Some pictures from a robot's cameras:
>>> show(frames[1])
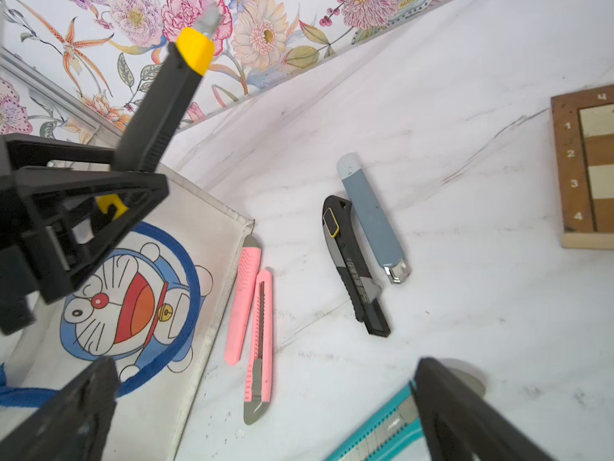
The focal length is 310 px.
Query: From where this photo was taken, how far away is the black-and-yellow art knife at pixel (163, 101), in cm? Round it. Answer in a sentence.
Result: It's roughly 17 cm from the lens.
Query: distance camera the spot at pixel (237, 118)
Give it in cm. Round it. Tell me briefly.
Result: 60 cm from the camera.
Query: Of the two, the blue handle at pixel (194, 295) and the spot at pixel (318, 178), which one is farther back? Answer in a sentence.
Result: My answer is the spot at pixel (318, 178).
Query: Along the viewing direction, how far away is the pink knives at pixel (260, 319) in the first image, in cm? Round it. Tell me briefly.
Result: 39 cm or so.
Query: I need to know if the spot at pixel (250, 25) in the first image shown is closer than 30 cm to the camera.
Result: no
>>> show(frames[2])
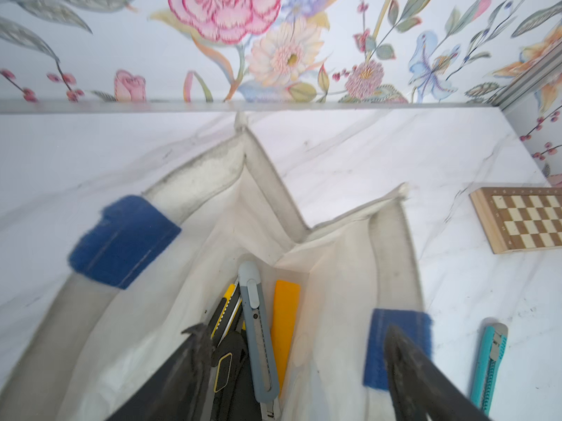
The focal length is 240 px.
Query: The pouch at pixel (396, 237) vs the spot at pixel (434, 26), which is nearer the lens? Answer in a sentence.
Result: Pretty sure it's the pouch at pixel (396, 237).
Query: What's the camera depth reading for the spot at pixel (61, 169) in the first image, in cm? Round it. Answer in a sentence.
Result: I'd say 14 cm.
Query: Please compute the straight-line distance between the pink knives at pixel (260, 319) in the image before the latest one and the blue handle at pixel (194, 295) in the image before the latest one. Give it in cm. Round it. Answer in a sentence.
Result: It's about 9 cm.
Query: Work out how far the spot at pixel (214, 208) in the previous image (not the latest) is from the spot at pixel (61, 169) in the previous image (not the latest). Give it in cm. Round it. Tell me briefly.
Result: Roughly 28 cm in a straight line.
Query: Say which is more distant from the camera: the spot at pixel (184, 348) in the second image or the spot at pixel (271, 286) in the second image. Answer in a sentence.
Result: The spot at pixel (271, 286) in the second image is more distant.
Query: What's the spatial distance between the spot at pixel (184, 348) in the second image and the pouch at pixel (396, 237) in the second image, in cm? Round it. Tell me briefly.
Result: Roughly 12 cm in a straight line.
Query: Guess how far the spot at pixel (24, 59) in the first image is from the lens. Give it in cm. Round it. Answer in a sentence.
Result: I'd estimate 60 cm.
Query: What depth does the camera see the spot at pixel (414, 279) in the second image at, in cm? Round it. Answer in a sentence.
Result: The camera is 13 cm from the spot at pixel (414, 279) in the second image.
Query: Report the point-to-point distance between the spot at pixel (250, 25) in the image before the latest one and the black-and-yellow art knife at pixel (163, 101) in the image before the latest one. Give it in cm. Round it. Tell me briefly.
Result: Around 45 cm.
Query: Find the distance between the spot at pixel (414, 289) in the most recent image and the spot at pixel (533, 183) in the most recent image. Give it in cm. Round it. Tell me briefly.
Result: Looks like 66 cm.
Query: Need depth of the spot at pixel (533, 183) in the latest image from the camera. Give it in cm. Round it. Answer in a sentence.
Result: It's about 51 cm away.
